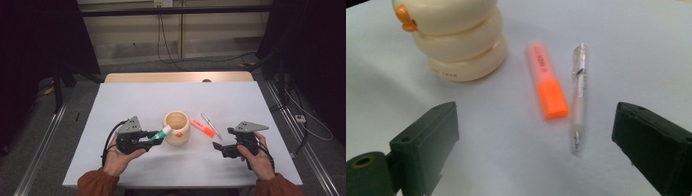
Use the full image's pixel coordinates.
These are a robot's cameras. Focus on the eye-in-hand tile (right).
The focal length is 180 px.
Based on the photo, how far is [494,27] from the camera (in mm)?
185

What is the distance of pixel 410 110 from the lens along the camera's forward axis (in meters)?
0.198

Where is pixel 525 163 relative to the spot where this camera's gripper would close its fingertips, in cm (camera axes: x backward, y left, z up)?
(-3.8, 0.3, -4.9)

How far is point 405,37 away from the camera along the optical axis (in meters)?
0.301

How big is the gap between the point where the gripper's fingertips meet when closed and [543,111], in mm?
61

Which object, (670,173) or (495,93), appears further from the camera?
(495,93)

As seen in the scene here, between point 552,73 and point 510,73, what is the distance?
2.09 inches

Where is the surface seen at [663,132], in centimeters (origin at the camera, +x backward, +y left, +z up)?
(-6.7, -5.5, -1.3)

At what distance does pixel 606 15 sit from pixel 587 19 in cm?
3.0

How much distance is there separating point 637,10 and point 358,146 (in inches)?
16.01

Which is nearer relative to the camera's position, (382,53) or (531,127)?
(531,127)

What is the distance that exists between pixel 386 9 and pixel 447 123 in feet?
1.500

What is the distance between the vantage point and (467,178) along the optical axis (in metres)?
0.147

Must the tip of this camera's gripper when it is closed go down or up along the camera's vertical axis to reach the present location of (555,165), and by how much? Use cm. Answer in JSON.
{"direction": "down", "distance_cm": 4.9}

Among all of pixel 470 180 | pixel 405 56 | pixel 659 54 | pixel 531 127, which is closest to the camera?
pixel 470 180

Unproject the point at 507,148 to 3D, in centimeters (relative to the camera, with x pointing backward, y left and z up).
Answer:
(-16.0, 1.0, -4.6)

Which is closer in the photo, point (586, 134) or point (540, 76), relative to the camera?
point (586, 134)

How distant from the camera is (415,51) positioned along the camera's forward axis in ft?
0.889

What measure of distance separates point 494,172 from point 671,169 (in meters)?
0.118

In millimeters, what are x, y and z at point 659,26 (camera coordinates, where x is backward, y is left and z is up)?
(-247, -197, 100)

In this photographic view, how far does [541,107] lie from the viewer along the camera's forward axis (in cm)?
18.3

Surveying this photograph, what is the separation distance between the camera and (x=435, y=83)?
22.1cm

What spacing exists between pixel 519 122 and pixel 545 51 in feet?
0.334

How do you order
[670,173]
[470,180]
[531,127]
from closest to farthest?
[670,173], [470,180], [531,127]

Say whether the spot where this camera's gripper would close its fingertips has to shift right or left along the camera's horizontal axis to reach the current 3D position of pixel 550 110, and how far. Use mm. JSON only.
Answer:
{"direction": "right", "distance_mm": 21}

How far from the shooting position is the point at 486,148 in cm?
16.2

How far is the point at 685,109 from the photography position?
6.56 inches
